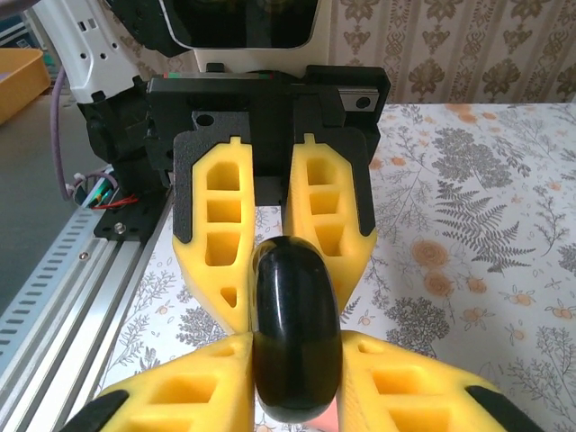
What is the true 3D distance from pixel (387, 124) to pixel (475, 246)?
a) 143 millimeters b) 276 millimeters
b
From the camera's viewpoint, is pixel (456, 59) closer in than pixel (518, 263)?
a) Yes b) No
b
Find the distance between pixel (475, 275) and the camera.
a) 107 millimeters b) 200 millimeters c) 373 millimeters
c
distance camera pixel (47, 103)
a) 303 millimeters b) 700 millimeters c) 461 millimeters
b
